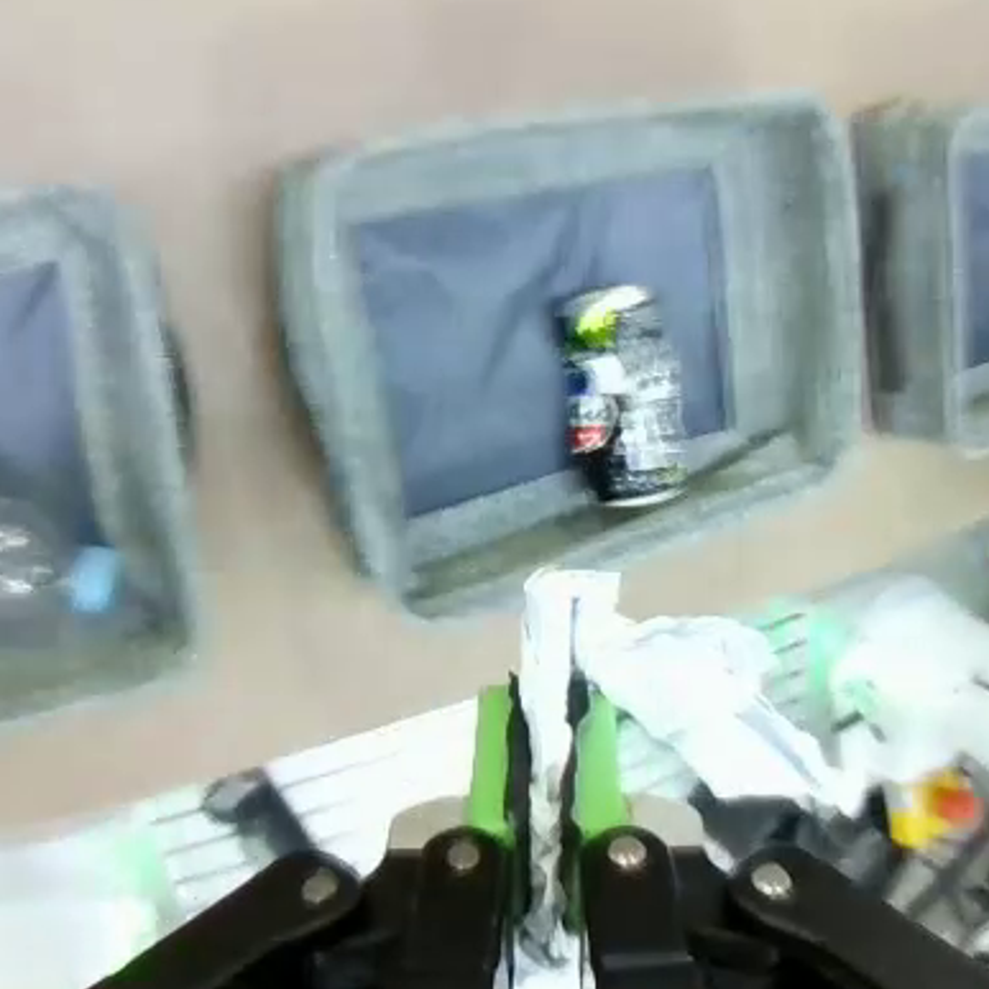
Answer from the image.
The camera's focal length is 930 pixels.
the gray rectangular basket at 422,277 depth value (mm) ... 455
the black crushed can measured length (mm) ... 113
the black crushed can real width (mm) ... 60
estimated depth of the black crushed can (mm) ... 471
